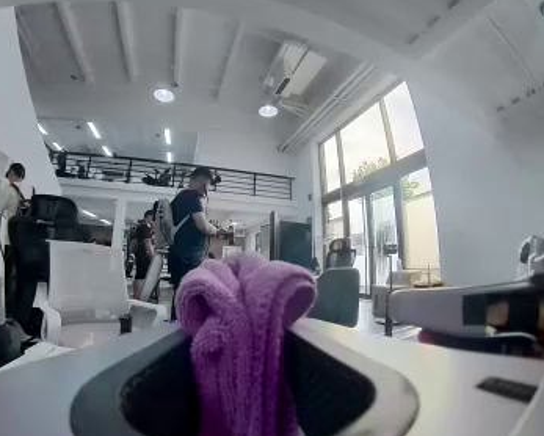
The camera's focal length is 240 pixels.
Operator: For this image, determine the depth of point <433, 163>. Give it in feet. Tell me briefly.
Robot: 10.9 feet from the camera.
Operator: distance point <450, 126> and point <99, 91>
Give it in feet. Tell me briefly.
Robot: ~26.0 feet
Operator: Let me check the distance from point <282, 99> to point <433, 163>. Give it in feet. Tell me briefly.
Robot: 13.3 feet
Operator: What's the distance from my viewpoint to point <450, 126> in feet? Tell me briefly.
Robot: About 9.9 feet.
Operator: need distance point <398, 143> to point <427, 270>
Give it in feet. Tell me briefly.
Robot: About 8.0 feet.
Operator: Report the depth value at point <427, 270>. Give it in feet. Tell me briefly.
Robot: About 11.0 feet from the camera.
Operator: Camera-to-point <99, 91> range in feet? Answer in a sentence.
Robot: I'd say 16.4 feet.
